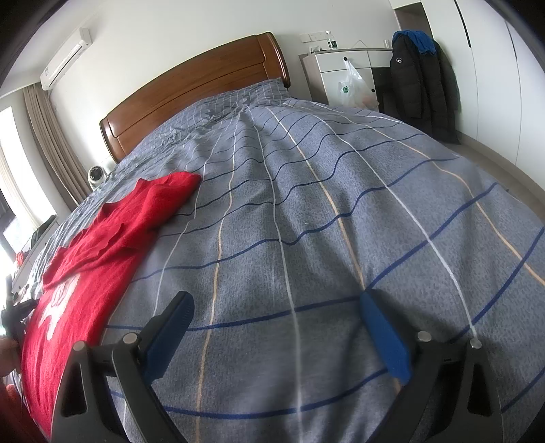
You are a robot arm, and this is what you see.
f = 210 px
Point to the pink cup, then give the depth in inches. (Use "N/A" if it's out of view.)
N/A
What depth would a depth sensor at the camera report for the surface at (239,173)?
9.5 in
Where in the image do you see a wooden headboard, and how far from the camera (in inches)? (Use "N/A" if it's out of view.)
(191,92), 50.5 in
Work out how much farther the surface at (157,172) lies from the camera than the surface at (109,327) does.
12.1 in
